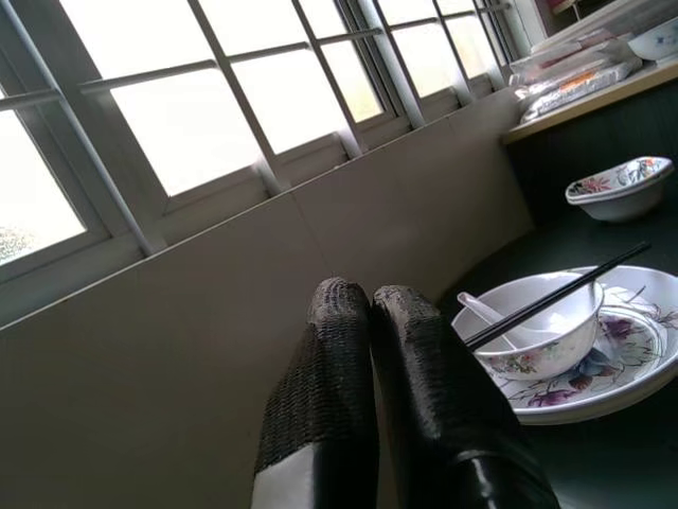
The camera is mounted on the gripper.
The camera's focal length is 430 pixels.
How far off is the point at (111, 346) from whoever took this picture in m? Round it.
About 0.37 meters.

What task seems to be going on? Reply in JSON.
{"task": "handling tableware", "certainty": "low"}

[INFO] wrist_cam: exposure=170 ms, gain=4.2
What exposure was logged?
The logged exposure was 170 ms.

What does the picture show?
A gripper with two dark fingers is near a floral plate and bowls on a dark surface beside a barred window.

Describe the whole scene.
The tilted view shows a dark countertop along a pale wall, with bright barred windows above. A floral plate holds a bowl with a spoon and a dark stick-like utensil, and another patterned bowl sits behind it. Two dark gripper fingers reach in from the bottom, and plastic packages lie on a ledge at the upper right.

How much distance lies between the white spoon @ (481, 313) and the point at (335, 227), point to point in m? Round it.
About 0.22 meters.

